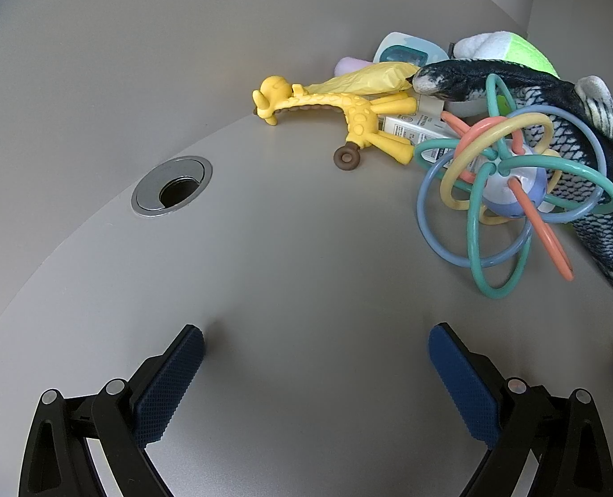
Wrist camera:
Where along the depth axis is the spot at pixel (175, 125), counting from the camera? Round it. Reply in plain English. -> The range from the camera to the spot at pixel (175, 125) is 0.20 metres.
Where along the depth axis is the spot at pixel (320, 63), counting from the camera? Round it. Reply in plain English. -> The range from the camera to the spot at pixel (320, 63) is 0.26 metres.
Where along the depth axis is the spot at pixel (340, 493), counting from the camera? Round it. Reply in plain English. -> The range from the camera to the spot at pixel (340, 493) is 0.07 metres.
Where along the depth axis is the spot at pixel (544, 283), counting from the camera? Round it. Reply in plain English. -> The range from the camera to the spot at pixel (544, 283) is 0.12 metres.
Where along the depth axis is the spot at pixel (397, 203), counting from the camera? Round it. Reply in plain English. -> The range from the camera to the spot at pixel (397, 203) is 0.16 metres.
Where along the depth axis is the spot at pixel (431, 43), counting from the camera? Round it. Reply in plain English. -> The range from the camera to the spot at pixel (431, 43) is 0.22 metres.
